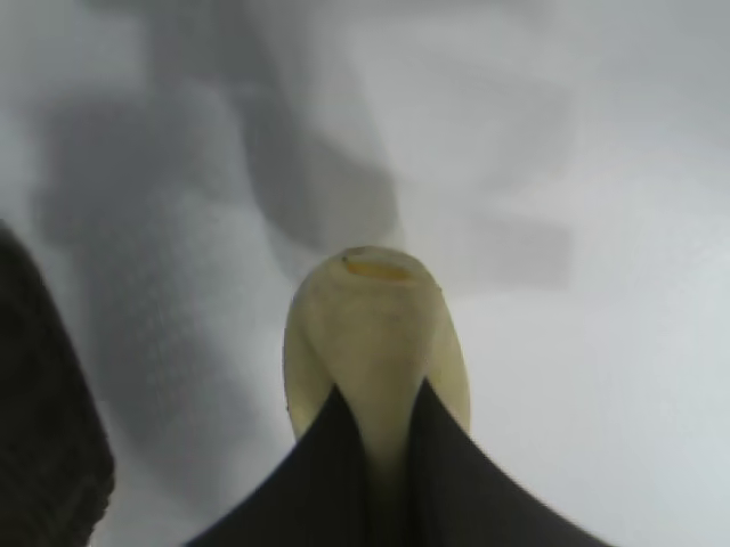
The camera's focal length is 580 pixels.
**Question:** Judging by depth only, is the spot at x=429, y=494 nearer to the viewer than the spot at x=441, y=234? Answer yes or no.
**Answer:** Yes.

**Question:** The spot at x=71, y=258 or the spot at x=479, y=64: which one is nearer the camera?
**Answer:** The spot at x=479, y=64.

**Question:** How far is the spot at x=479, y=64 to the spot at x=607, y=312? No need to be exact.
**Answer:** 0.09 metres.

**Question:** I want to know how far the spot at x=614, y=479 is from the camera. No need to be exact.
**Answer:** 0.21 metres.

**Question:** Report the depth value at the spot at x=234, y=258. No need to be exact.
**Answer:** 0.21 metres.

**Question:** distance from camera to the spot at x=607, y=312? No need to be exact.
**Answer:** 0.20 metres.

